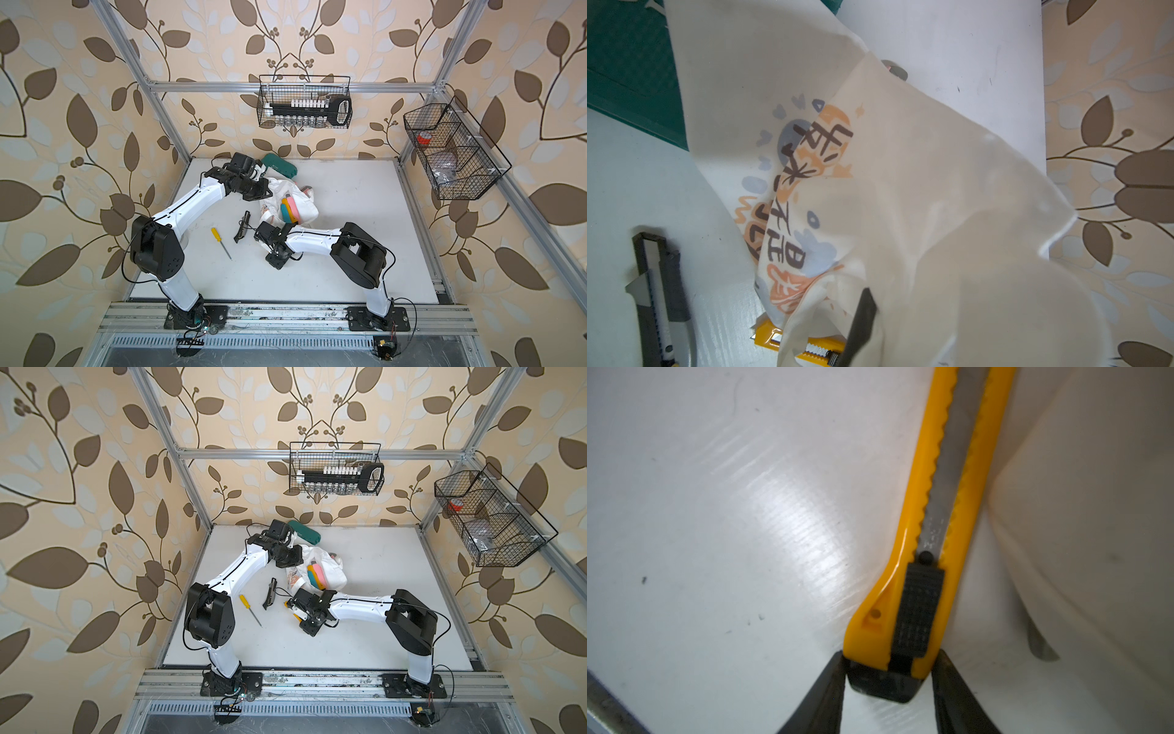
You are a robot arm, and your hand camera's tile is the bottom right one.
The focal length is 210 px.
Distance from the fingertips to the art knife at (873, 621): 3 cm.
